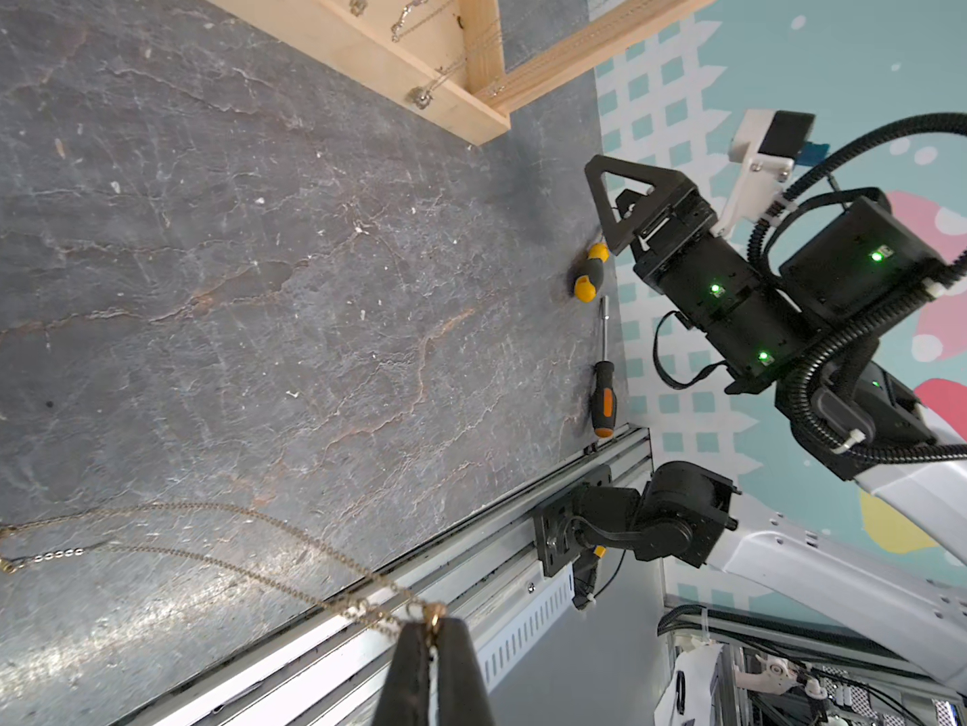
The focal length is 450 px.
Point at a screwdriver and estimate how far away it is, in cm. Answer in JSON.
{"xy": [602, 399], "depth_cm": 57.6}
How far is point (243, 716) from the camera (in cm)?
23.0
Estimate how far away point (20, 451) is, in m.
0.17
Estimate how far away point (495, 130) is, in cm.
40.5
